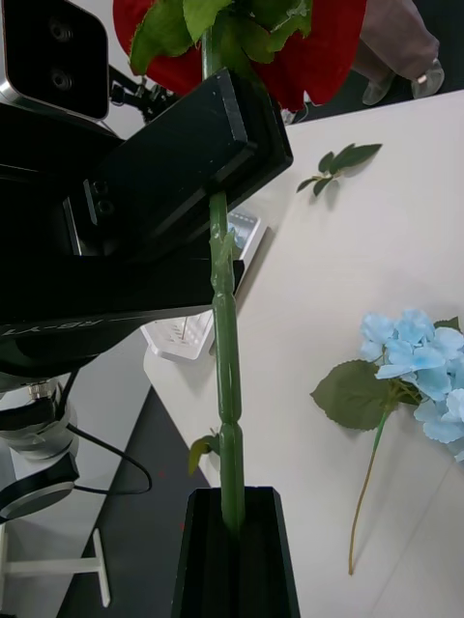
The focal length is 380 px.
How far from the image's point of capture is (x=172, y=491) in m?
2.207

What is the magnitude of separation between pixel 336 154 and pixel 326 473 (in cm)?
52.8

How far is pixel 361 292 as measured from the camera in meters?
0.544

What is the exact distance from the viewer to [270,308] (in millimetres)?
710

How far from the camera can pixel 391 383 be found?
43.1 centimetres

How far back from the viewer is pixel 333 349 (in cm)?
55.5

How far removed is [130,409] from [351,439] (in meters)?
2.559

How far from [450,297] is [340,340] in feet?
0.524

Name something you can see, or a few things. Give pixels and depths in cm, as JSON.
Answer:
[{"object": "blue flower", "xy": [416, 366], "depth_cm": 35.7}, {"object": "leaf sprig", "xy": [339, 159], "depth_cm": 65.3}]

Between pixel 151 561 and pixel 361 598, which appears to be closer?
pixel 361 598

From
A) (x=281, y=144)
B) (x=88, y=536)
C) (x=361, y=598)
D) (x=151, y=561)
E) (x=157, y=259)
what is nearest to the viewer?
(x=281, y=144)

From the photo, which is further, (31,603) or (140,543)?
(31,603)

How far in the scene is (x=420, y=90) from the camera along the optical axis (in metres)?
1.480

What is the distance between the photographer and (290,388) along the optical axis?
0.607m

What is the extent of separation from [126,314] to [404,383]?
365 mm

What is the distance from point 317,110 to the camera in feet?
6.929

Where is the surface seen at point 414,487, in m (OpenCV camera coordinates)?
(0.202, 0.192, 0.407)

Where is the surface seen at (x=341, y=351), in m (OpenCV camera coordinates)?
(0.163, 0.058, 0.542)
